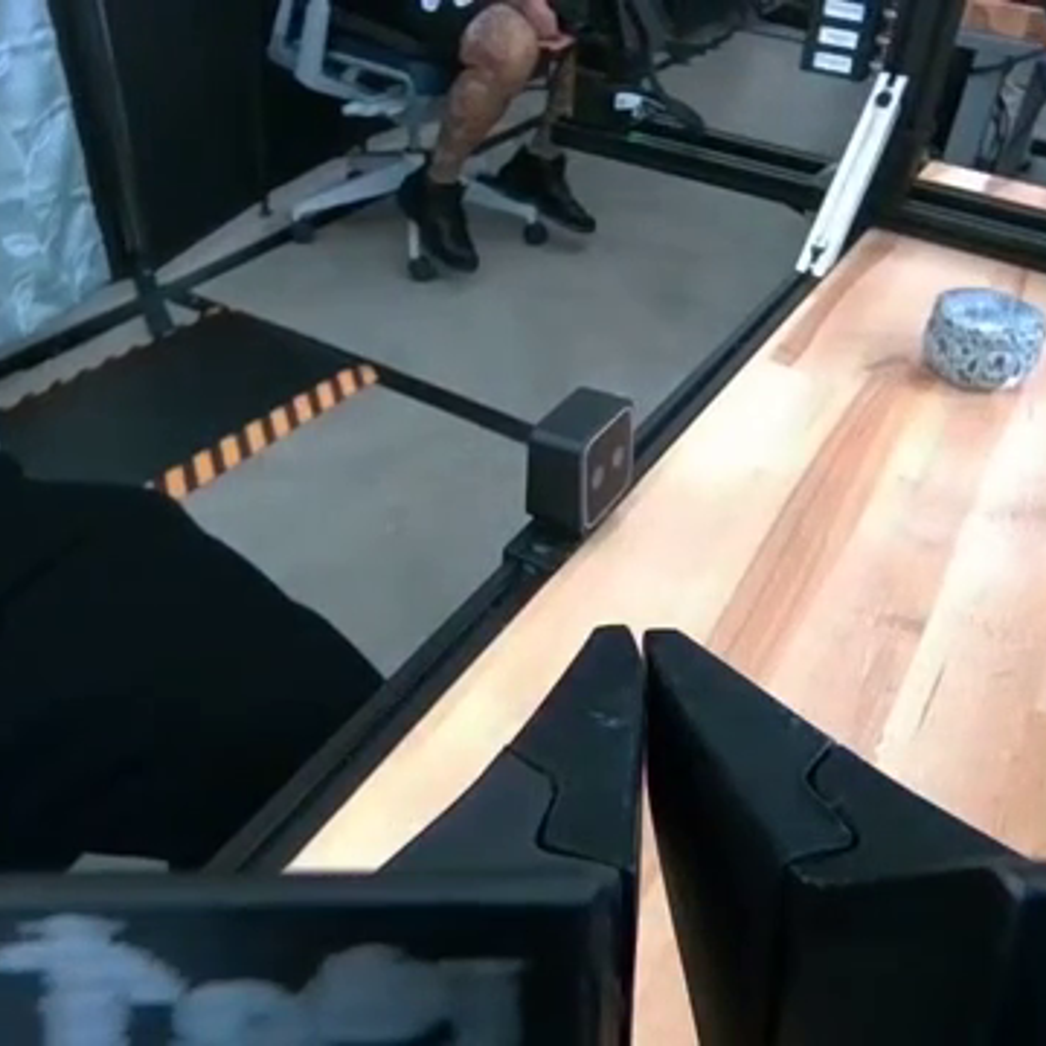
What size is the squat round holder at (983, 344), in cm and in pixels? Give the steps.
Physical span ~ 6.2 cm
Opposite edges: (928, 322), (1039, 359)
Span in pixels = sqrt((1039 - 928)**2 + (359 - 322)**2) = 117 px
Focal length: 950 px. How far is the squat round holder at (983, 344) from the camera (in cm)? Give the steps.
Distance = focal length * physical span / span in pixels = 950 * 6.2 / 117 = 50.3 cm
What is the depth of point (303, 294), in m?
2.303
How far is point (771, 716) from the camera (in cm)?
8.1
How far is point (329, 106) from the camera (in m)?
2.776
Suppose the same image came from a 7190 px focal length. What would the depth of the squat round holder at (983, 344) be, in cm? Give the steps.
Distance = focal length * physical span / span in pixels = 7190 * 6.2 / 117 = 381.0 cm
